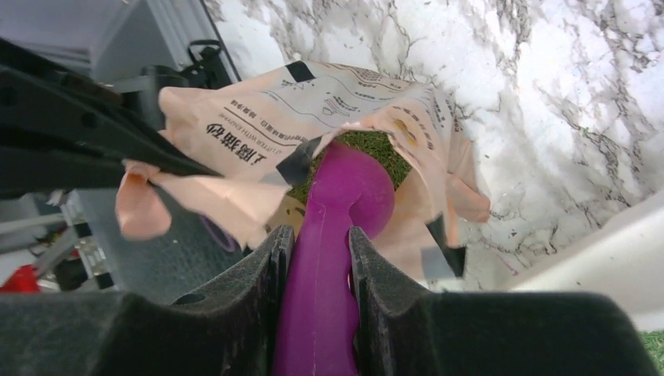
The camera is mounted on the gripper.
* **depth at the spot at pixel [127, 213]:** 8 inches.
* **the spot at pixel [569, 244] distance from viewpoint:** 12 inches.
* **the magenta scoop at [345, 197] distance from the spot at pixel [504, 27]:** 10 inches.
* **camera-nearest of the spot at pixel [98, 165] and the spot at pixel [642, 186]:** The spot at pixel [98, 165].
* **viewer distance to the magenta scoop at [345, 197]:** 6 inches.
